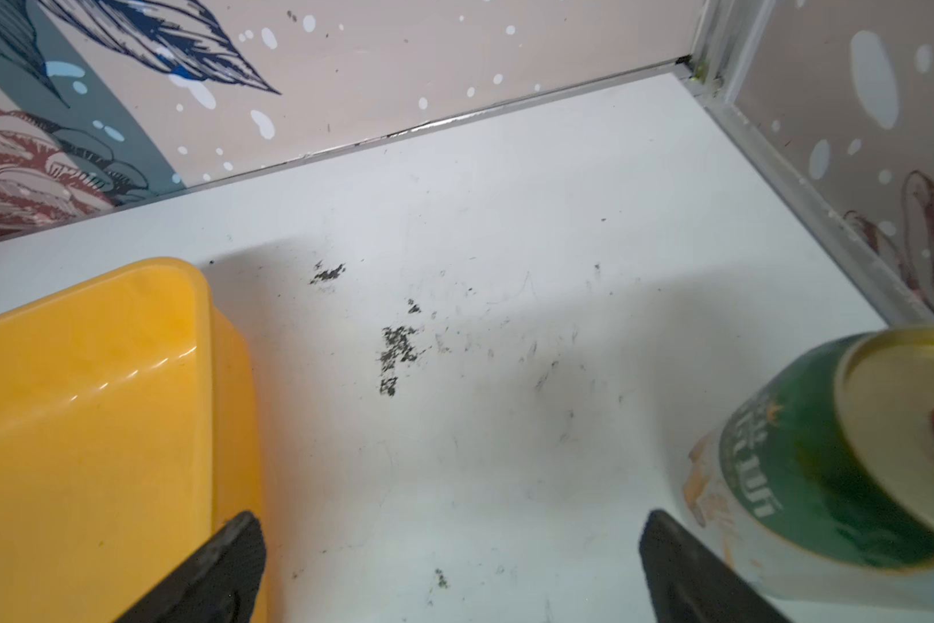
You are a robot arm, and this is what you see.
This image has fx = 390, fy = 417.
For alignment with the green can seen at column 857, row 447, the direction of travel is right.
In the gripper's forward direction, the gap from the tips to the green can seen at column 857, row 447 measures 0.6 centimetres.
